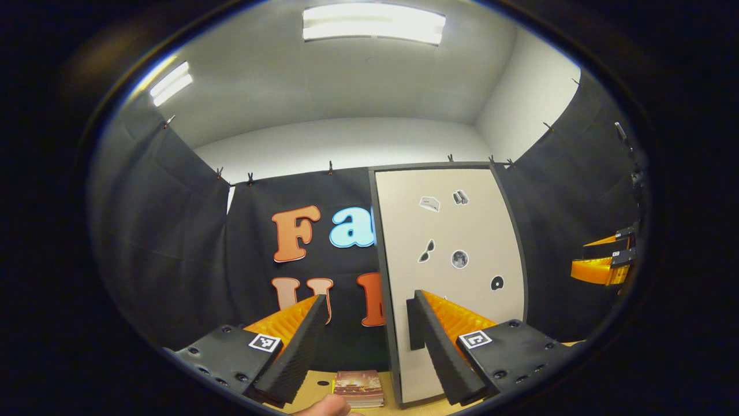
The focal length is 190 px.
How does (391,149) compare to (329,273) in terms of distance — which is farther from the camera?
(391,149)

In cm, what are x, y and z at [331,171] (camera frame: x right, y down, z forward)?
(-8.1, -9.6, 38.3)

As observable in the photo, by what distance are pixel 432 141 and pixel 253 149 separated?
82.8cm

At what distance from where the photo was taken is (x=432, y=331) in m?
0.075

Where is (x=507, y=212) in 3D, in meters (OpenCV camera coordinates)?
(0.140, 0.002, 0.147)

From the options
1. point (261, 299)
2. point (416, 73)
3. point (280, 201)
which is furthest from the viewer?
point (416, 73)

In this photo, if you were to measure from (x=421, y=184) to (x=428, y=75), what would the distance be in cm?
78.3

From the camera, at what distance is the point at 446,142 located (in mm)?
705

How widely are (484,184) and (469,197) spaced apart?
0.031 metres

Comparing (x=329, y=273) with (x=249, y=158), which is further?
(x=249, y=158)

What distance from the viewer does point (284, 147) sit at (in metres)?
0.727

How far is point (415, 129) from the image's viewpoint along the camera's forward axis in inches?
30.23

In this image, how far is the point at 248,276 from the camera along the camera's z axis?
0.269m

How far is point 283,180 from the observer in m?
0.377

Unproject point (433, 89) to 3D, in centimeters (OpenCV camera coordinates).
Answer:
(30.1, -63.6, 63.9)

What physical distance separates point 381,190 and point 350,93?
0.796 meters

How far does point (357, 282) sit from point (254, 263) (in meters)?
0.196

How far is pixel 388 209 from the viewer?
149 millimetres

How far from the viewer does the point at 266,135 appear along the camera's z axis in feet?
2.520

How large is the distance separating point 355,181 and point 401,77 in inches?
25.54

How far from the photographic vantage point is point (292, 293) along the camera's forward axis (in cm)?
25.2

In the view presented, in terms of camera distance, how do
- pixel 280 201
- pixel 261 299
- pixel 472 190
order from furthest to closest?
pixel 280 201
pixel 261 299
pixel 472 190

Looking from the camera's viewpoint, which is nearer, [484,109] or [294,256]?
[294,256]
